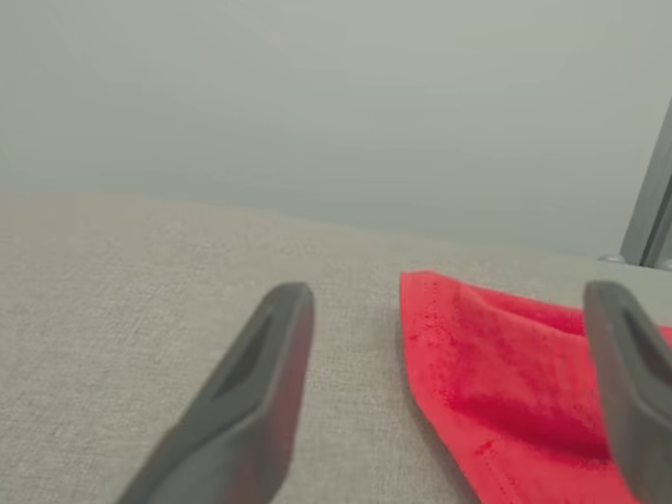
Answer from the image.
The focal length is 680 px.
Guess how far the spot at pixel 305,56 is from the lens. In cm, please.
67.7 cm
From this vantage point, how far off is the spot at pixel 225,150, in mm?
739 mm
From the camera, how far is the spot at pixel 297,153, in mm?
730 mm
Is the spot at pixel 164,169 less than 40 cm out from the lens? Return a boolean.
false
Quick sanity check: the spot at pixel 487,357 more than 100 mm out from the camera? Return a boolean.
true
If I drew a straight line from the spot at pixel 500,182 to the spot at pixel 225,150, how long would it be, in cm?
29.0 cm
